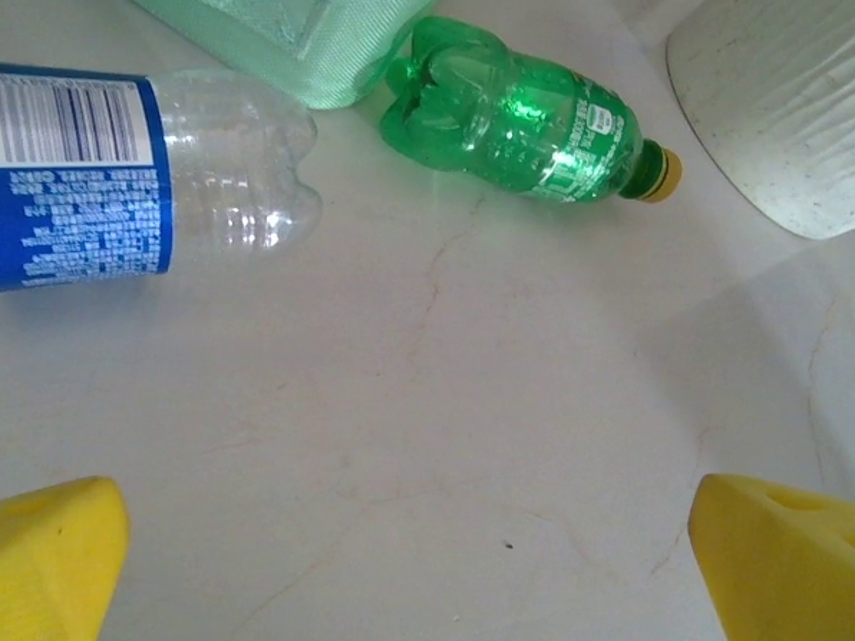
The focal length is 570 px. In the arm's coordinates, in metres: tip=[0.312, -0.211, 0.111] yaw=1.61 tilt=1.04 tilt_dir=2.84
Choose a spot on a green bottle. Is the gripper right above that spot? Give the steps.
Green bottle: at (520, 112)
Spot straight below the gripper: (250, 549)
Error right in the picture ~ 0.076 m
Error up in the picture ~ 0.163 m
Picture right, in the arm's axes = (cos(yaw), sin(yaw)) = (cos(1.61), sin(1.61)) = (-0.039, 0.999)
Picture up, in the arm's axes = (-sin(yaw), cos(yaw)) = (-0.999, -0.039)
Move = error right * picture right + error up * picture up = 0.076 * (-0.039, 0.999) + 0.163 * (-0.999, -0.039) = (-0.166, 0.070) m
New position = tip + move = (0.312, -0.211) + (-0.166, 0.070) = (0.146, -0.141) m
Length of the move = sqrt((-0.166)**2 + 0.070**2) = 0.180 m
Lined up (within 0.02 m)? 0.180 >= 0.02, so no
